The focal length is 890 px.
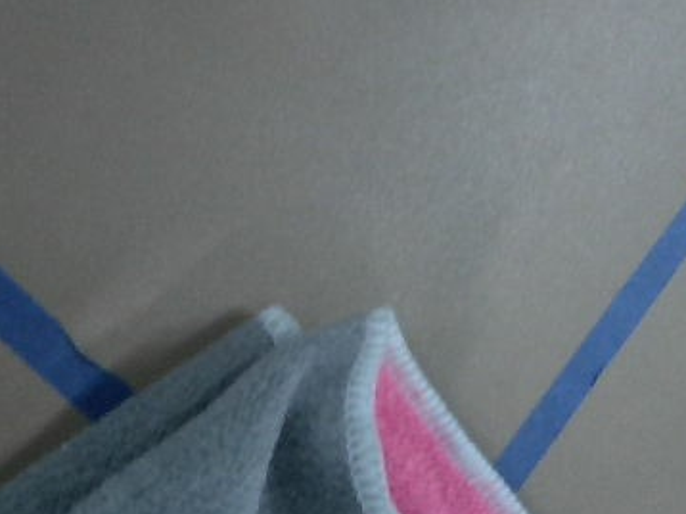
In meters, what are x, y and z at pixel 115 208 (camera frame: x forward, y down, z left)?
(0.183, -0.010, 0.047)

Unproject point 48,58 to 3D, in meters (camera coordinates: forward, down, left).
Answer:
(0.176, -0.040, 0.060)

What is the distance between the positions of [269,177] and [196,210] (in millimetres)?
18

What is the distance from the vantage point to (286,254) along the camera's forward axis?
0.649 feet

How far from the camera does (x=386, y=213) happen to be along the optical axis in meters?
0.207

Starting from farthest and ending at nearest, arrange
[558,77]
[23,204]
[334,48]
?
[558,77]
[334,48]
[23,204]

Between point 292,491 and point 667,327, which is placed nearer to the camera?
point 292,491

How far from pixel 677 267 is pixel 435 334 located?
0.074 m

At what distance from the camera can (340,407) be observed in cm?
19.5

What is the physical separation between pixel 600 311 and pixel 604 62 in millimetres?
64

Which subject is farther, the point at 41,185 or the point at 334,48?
the point at 334,48

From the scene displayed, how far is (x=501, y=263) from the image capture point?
0.219 m

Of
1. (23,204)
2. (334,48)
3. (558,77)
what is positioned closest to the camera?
(23,204)

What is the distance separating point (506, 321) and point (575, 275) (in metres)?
0.023

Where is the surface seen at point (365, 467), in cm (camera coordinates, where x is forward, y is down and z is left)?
(19.7, 4.5, -0.5)

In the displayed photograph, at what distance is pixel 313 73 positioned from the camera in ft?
0.651

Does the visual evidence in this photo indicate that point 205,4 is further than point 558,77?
No

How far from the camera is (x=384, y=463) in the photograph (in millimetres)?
205

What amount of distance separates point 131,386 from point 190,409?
0.043 feet

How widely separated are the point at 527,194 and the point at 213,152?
0.263 feet

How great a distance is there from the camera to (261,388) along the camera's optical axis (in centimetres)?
18.8

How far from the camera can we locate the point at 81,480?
0.587 feet

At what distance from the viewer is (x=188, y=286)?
0.190 meters
